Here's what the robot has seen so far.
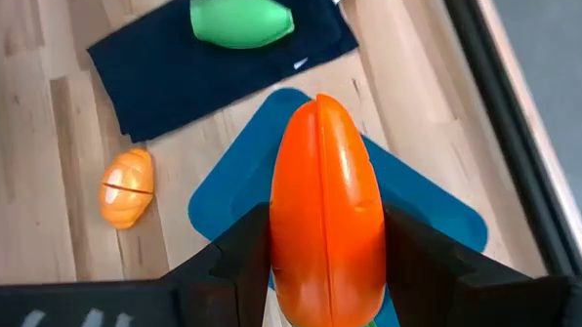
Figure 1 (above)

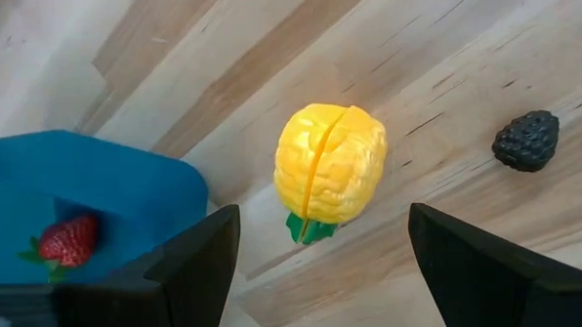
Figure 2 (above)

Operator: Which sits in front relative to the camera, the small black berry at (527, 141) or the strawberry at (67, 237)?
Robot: The small black berry.
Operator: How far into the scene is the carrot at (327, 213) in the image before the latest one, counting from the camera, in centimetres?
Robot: 8.1 cm.
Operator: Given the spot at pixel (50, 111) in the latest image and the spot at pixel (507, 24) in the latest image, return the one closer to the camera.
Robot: The spot at pixel (507, 24) in the latest image.
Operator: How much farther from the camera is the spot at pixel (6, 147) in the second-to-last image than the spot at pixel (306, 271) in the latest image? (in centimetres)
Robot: 11.5 cm.
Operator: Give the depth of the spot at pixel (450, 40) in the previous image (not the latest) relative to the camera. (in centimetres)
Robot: 30.0 cm.
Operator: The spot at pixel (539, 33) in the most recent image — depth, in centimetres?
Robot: 13.1 cm.
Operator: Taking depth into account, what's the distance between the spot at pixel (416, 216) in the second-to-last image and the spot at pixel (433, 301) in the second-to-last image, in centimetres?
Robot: 23.1 cm.
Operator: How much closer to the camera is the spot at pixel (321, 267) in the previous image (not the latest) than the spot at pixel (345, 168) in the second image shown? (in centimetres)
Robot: 4.0 cm.
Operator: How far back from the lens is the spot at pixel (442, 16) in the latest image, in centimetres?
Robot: 13.5 cm.
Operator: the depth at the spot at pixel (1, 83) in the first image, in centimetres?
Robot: 33.2 cm.
